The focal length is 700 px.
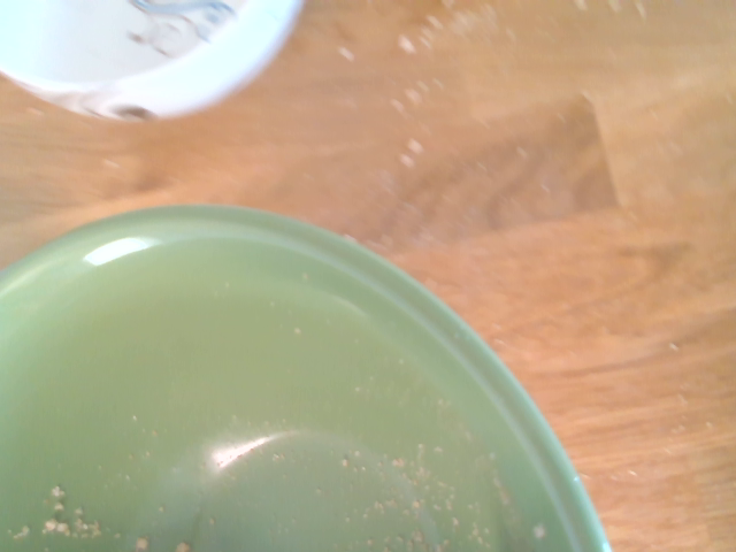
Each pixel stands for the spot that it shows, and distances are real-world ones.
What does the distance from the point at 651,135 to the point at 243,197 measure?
174 millimetres

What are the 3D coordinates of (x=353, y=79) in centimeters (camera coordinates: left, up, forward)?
(0.7, 8.4, 31.1)

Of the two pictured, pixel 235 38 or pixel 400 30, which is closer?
pixel 235 38

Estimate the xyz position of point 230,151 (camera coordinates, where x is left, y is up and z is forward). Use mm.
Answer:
(62, 52, 310)

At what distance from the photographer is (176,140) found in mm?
313

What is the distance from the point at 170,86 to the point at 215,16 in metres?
0.071

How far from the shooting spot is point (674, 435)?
0.267m

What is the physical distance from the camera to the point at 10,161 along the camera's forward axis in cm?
31.9

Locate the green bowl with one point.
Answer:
[266, 403]

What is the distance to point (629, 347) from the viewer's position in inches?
10.83

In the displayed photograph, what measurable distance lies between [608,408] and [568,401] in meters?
0.015

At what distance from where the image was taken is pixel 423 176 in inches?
11.74

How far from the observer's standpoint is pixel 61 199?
1.027ft

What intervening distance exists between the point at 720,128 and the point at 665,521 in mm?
158

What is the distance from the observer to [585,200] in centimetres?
28.9

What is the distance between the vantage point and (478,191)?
0.295 metres
